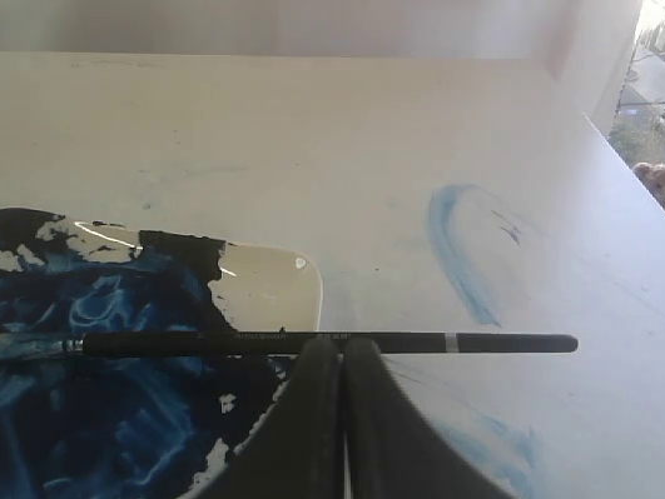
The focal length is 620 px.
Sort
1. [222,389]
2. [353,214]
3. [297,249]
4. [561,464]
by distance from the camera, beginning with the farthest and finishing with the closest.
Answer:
[353,214]
[297,249]
[222,389]
[561,464]

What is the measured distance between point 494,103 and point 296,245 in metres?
0.306

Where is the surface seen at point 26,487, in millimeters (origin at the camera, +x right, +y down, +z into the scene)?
(-131, 102, 272)

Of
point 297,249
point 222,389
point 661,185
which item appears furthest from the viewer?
point 661,185

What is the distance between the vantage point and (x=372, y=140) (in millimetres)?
545

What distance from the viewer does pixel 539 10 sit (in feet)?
2.431

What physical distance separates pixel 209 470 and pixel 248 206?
220 millimetres

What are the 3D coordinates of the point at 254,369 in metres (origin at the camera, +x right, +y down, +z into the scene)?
(-0.040, 0.062, 0.324)

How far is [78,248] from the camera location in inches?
15.47

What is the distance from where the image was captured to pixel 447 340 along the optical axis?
0.349 meters

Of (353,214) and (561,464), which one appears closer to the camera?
(561,464)

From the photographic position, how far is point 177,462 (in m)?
0.282

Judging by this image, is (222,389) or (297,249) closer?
(222,389)

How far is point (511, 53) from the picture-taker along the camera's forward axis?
0.772 m

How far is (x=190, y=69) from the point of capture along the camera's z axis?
0.671 metres

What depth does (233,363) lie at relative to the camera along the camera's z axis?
328 millimetres

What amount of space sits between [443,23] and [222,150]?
37.8cm

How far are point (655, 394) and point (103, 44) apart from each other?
72.0 cm

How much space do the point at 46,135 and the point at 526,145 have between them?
421 millimetres

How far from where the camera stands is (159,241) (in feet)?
1.282

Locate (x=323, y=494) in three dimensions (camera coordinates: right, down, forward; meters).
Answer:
(-0.001, 0.028, 0.071)

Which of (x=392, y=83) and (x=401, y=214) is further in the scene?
(x=392, y=83)

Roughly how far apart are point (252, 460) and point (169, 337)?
0.253 meters
